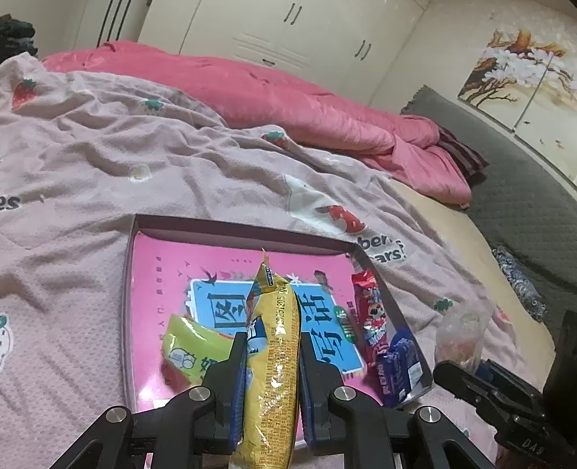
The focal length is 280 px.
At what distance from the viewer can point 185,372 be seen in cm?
15.9

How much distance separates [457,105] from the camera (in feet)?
5.519

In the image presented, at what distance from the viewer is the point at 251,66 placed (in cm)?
113.4

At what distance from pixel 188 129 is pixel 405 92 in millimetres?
2589

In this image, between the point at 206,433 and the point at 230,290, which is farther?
the point at 230,290

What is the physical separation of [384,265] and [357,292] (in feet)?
0.466

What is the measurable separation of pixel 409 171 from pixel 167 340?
1.105 m

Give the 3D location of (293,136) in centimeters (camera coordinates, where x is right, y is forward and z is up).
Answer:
(1.5, 70.7, 26.1)

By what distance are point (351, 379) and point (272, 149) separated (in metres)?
0.445

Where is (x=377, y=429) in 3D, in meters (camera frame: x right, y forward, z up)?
(0.025, 0.057, -0.051)

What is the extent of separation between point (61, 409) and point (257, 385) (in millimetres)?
153

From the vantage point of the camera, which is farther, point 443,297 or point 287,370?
point 443,297

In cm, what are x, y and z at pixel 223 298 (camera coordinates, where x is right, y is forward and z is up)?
(-6.2, 25.3, -6.1)

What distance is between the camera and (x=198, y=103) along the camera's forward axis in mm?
525

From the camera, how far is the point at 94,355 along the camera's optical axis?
0.499ft

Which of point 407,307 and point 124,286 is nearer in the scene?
point 124,286

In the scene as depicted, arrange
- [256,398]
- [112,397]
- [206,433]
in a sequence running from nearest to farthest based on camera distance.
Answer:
1. [206,433]
2. [256,398]
3. [112,397]

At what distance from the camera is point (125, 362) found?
5.74 inches

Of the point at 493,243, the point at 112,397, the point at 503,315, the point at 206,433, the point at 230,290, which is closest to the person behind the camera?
the point at 206,433

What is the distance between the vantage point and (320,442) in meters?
0.059

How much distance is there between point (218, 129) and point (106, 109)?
0.233m

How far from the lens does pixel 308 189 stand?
0.440 metres

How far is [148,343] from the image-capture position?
183mm
